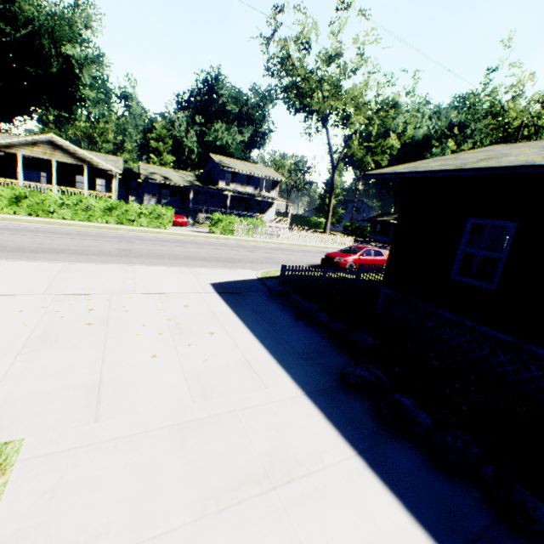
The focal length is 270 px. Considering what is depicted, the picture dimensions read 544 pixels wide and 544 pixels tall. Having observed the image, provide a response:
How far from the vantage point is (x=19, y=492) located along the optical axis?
8.63 feet

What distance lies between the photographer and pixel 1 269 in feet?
26.8

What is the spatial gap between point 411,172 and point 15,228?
19061 mm

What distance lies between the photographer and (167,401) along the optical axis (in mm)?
4074

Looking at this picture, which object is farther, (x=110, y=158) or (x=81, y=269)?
(x=110, y=158)

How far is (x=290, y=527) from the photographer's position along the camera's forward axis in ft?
8.83

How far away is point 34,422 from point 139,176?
4812 centimetres

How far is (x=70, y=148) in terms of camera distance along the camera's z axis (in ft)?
86.3

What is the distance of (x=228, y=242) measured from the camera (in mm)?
21656

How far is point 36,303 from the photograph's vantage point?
650 cm

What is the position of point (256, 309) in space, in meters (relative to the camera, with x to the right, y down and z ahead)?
(-0.48, 1.15, 8.29)

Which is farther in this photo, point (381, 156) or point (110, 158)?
point (110, 158)

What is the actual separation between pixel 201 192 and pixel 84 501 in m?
40.9

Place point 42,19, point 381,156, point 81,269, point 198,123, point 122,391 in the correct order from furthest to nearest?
point 198,123 → point 42,19 → point 381,156 → point 81,269 → point 122,391

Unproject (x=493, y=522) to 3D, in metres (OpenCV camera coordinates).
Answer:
(2.48, 2.80, 3.05)

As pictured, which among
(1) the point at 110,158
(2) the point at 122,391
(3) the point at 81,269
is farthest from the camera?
(1) the point at 110,158

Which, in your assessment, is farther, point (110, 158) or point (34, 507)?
point (110, 158)

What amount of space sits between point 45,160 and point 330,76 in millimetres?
30156

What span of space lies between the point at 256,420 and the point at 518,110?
2228 inches

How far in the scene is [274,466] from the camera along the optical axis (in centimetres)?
331

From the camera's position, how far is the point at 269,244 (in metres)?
23.8

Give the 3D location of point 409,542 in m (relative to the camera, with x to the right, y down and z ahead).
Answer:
(1.37, 2.71, 2.72)

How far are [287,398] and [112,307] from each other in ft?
16.7
